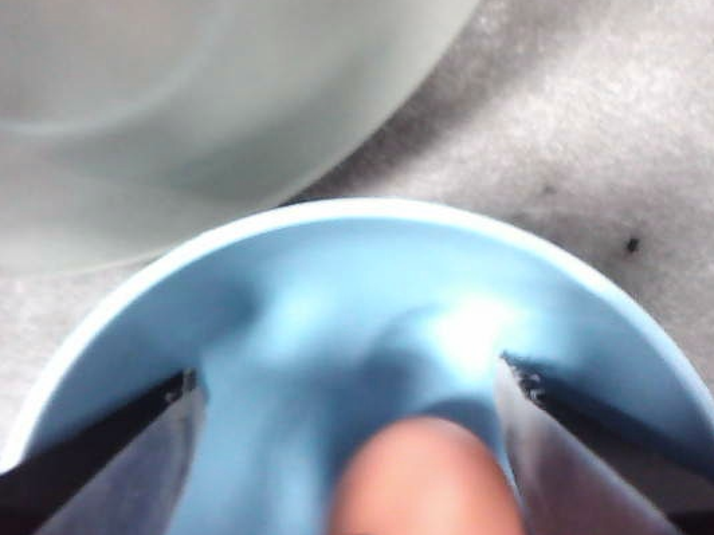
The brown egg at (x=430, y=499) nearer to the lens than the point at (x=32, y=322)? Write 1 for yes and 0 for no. 1
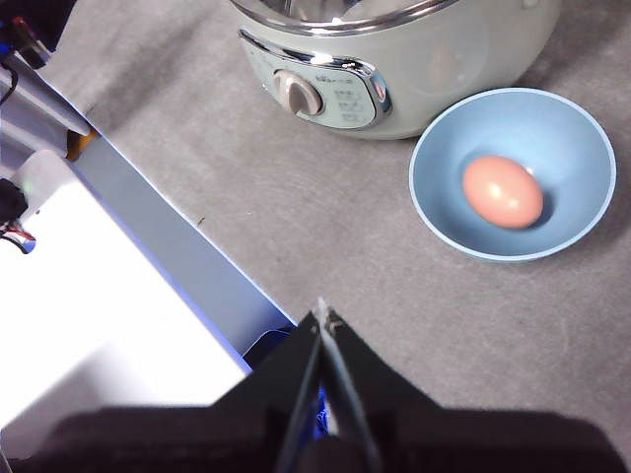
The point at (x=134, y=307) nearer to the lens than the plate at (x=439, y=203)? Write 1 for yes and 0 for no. 0
